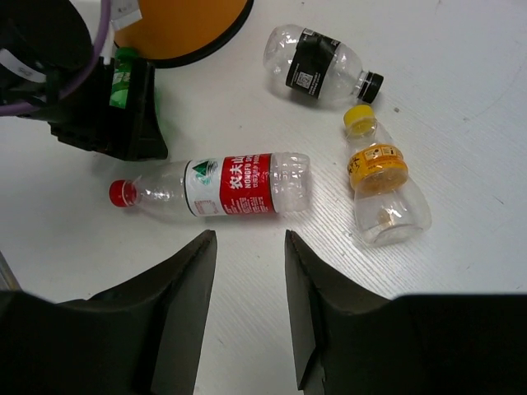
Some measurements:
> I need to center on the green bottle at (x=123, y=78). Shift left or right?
Left
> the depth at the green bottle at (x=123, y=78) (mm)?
328 millimeters
